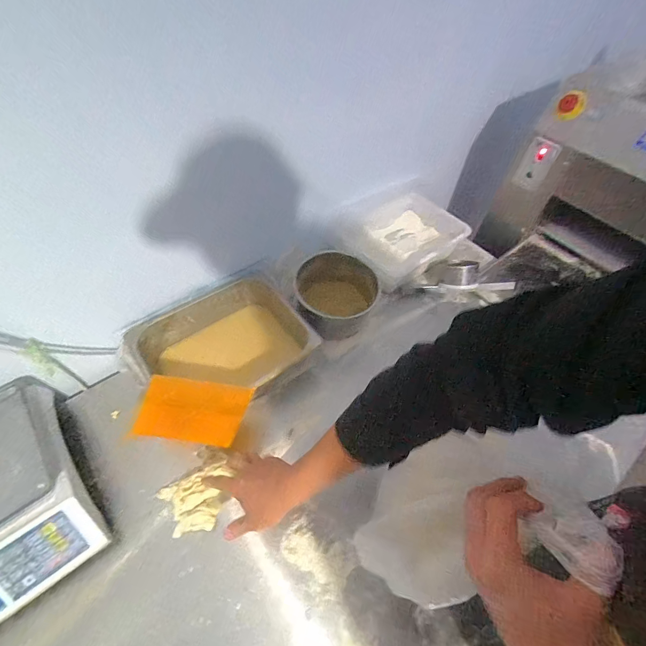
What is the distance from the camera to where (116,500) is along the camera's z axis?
2.023ft

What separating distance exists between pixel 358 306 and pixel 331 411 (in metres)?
0.286

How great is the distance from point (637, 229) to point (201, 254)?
3.718ft

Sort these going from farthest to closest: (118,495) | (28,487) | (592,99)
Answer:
(592,99) > (118,495) > (28,487)

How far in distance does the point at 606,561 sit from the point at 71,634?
0.721 meters

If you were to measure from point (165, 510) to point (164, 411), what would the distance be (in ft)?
0.588

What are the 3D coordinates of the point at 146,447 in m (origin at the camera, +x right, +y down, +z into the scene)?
(-0.347, 0.244, 0.665)

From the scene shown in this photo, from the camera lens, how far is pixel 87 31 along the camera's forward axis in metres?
0.430

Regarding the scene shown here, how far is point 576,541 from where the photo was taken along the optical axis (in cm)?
24.8

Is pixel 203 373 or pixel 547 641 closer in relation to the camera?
pixel 547 641

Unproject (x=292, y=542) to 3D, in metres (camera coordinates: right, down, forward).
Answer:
(-0.052, 0.374, 0.578)

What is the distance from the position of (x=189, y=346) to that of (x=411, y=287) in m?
0.570

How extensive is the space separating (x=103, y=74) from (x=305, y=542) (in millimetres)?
781

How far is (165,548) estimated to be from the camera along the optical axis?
22.63 inches

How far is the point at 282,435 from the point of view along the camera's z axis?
0.691 metres

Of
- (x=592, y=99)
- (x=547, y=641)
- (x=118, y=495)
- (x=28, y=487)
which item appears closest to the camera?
(x=547, y=641)

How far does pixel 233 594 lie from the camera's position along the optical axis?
54.9 cm

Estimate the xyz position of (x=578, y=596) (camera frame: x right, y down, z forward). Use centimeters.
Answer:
(19.0, 20.4, 25.2)

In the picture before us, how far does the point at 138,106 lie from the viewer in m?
0.515

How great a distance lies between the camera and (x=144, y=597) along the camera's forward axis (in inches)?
21.55

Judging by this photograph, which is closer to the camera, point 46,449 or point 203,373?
point 46,449

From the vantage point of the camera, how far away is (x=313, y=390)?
75.2 cm

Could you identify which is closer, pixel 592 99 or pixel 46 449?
pixel 46 449
